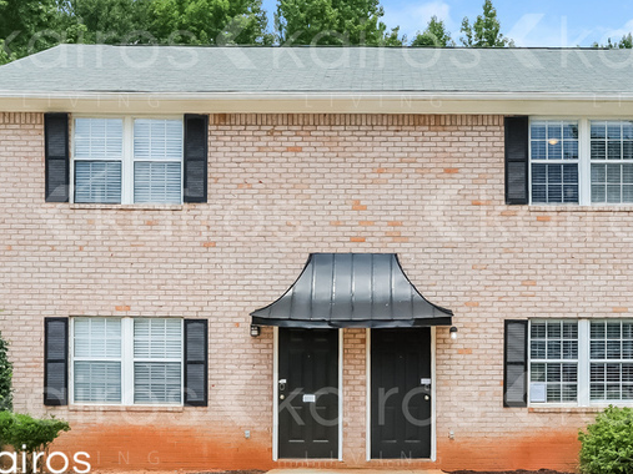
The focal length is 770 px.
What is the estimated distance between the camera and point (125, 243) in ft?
37.6

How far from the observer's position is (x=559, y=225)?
11.2 m

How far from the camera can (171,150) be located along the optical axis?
11.5 m

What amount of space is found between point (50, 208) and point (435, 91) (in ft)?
19.3

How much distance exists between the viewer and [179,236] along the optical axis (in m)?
11.4

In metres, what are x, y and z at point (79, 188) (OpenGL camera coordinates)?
(-3.51, 0.71, -11.53)

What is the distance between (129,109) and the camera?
1140cm

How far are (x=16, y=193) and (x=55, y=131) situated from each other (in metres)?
1.08

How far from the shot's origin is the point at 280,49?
14730 mm

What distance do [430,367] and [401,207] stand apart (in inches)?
95.0

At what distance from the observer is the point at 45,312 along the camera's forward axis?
11.5 meters

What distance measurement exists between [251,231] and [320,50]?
16.2ft

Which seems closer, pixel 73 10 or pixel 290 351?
pixel 290 351

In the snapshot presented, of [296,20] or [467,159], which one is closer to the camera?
[467,159]

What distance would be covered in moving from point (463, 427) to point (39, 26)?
20.2 meters

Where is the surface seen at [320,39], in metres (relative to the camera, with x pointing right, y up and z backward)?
(0.15, 7.58, -29.28)

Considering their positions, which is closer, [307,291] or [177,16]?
[307,291]

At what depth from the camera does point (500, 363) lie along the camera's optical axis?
11217 mm

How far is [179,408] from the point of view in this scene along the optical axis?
37.4 feet

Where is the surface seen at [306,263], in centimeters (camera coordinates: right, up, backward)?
(-14, -39, -1132)

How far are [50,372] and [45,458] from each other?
48.3 inches
